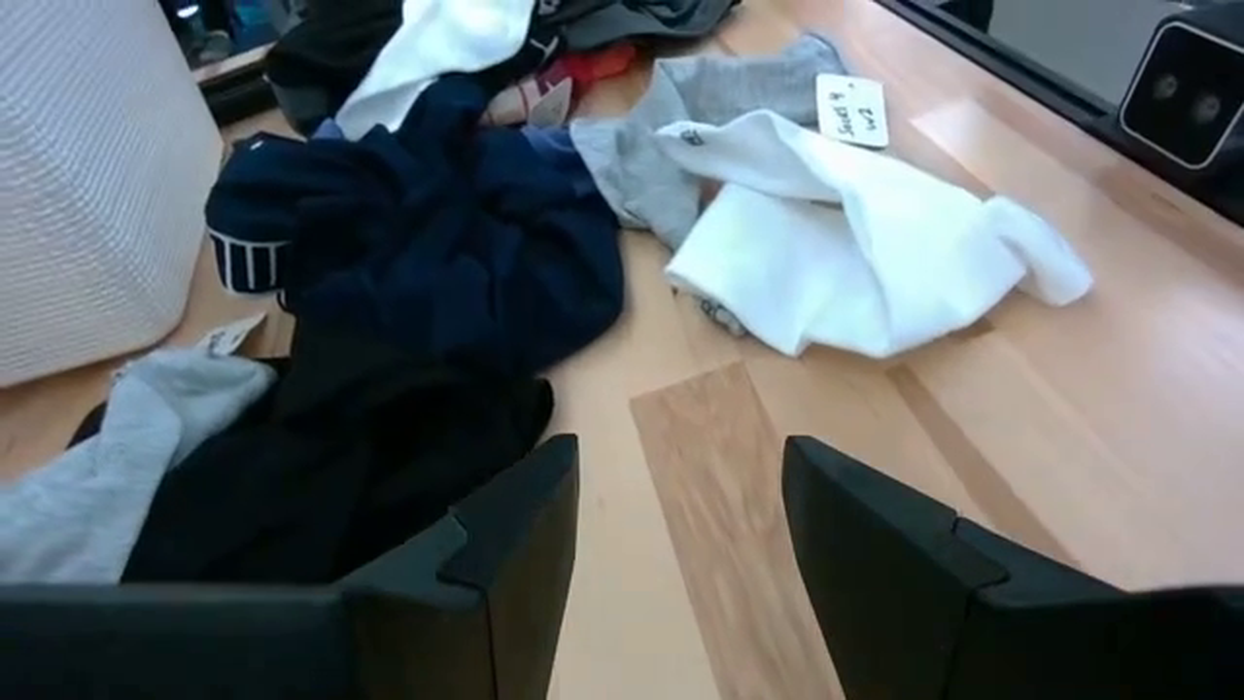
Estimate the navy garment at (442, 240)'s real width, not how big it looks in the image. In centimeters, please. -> Roughly 17.8 cm.
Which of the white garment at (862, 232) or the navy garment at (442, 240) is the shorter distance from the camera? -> The white garment.
